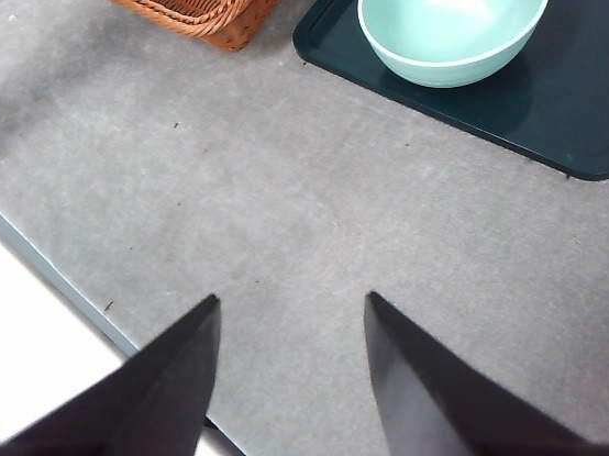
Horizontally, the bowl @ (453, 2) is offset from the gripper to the right.
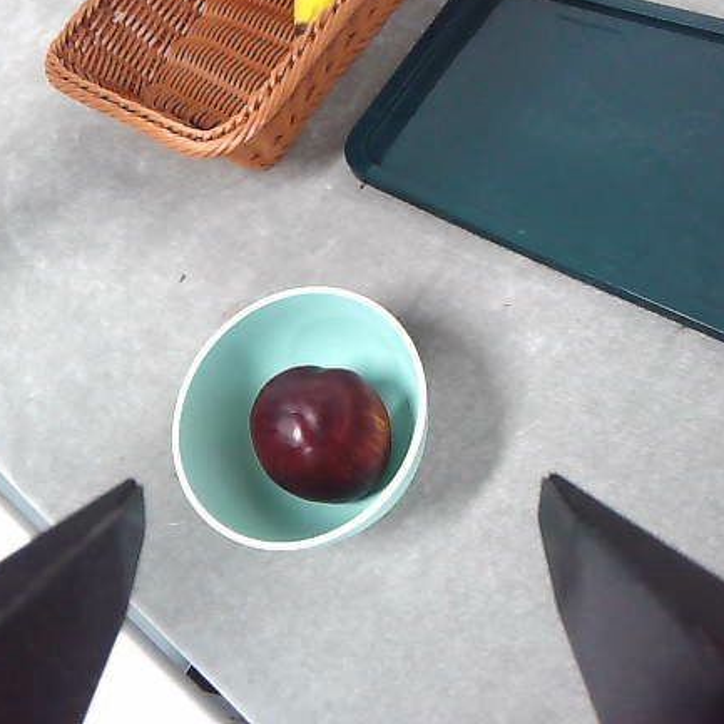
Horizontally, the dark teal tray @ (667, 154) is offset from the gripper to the right.
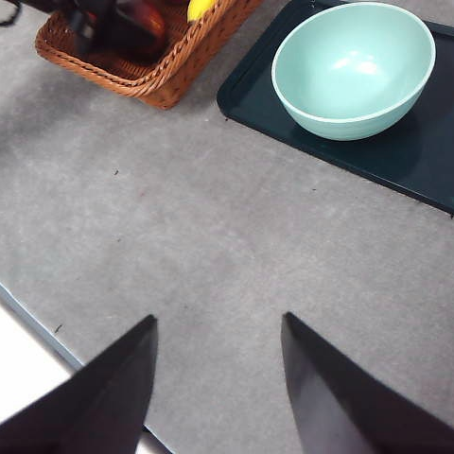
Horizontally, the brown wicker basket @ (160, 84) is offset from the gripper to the left.
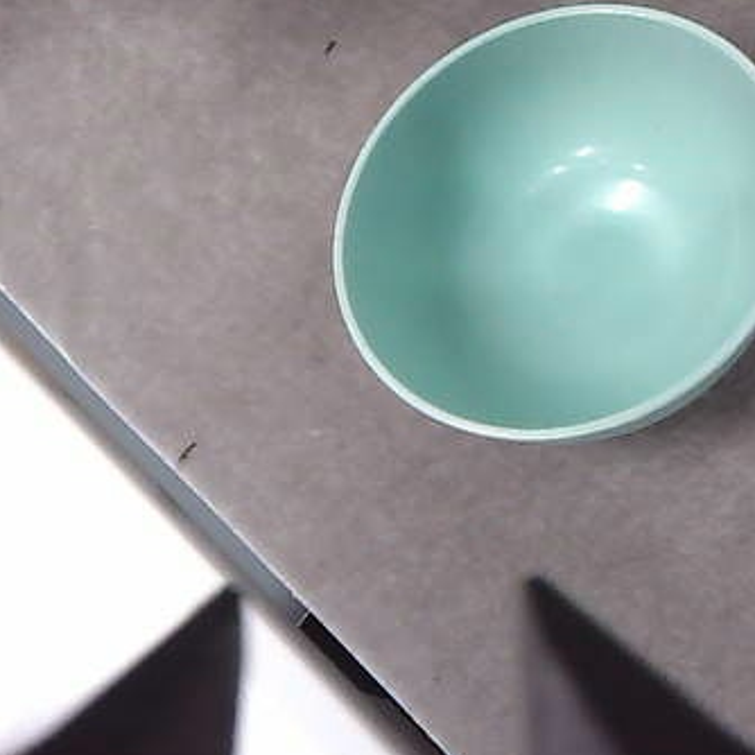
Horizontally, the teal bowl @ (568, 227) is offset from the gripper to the right.
